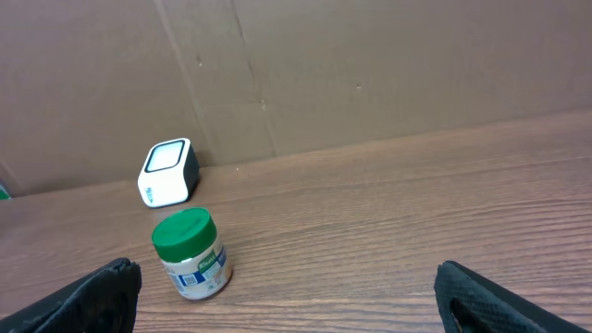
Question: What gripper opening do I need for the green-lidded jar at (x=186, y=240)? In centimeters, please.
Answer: 6.4

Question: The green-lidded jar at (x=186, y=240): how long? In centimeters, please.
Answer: 10.0

